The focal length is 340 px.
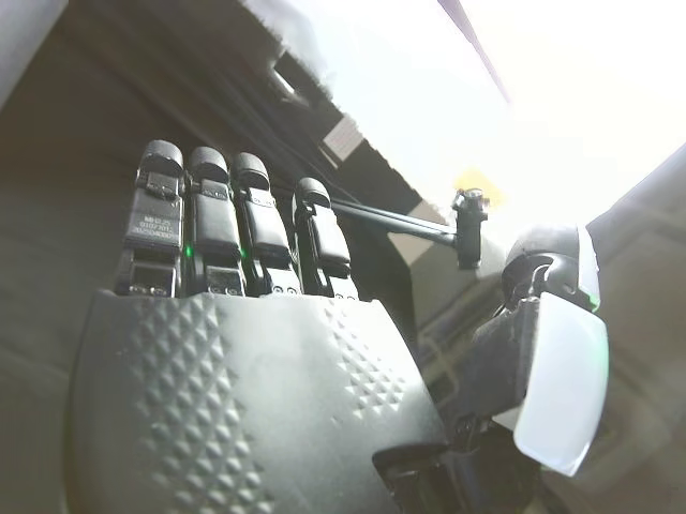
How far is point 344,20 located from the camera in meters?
0.452

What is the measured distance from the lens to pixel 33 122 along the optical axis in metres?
0.524

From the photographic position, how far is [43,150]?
534 mm

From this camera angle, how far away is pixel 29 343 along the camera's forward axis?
18.80 inches

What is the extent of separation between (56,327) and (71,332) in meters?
0.022

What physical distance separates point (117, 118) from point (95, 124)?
0.036 m

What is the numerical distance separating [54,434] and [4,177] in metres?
0.405

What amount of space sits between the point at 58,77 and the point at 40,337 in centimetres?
41.6

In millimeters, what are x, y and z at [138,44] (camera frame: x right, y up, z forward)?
(-336, 379, 532)

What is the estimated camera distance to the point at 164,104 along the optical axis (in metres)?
0.581

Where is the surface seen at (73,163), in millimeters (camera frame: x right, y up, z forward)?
(-458, 191, 553)

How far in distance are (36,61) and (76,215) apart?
249 mm

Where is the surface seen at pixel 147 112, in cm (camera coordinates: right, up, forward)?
(-34.3, 28.5, 57.8)

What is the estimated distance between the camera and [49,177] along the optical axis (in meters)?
0.538

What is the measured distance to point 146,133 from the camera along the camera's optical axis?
586 mm

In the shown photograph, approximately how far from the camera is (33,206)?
0.519 metres

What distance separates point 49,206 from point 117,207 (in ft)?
0.321

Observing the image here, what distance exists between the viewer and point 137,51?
536 mm
